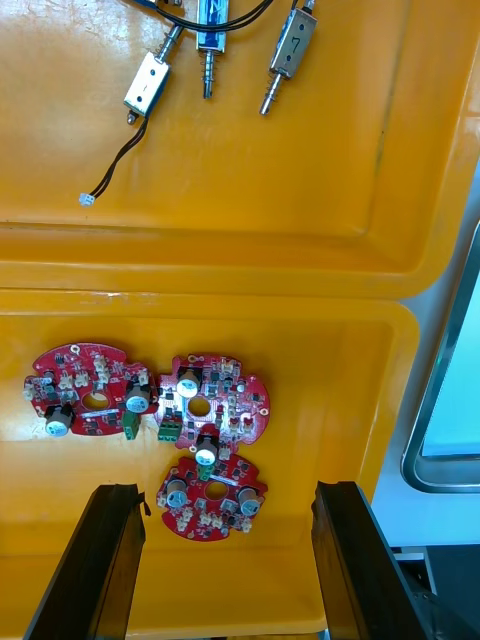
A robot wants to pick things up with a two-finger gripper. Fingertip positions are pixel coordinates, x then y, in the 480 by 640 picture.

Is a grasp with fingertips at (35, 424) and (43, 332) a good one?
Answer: No

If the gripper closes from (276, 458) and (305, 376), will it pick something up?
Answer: No

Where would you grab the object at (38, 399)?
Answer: [[138, 439], [155, 352]]

